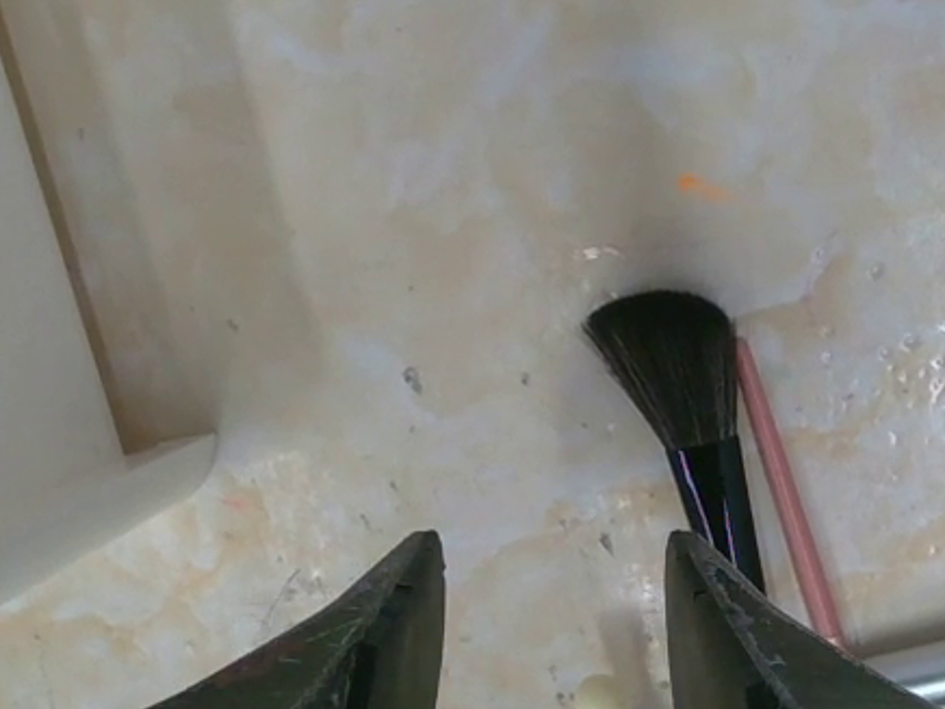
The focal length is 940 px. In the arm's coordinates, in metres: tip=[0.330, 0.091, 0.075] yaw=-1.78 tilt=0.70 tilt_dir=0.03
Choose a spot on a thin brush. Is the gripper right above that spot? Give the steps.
Thin brush: pixel (657, 334)
Where the gripper would land: (612, 460)
Gap right in the image ≈ 0.010 m
Gap up in the image ≈ 0.029 m
Image right, in the arm's axes = (cos(yaw), sin(yaw)) = (cos(-1.78), sin(-1.78)) = (-0.208, -0.978)
Image up, in the arm's axes = (-sin(yaw), cos(yaw)) = (0.978, -0.208)
Move = gap right * image right + gap up * image up = 0.010 * (-0.208, -0.978) + 0.029 * (0.978, -0.208) = (0.026, -0.016) m
Target = tip + move = (0.330, 0.091) + (0.026, -0.016) = (0.356, 0.075) m
Distance to move = sqrt(0.026^2 + (-0.016)^2) = 0.031 m
Lined up (within 0.02 m)? 0.031 >= 0.02, so no
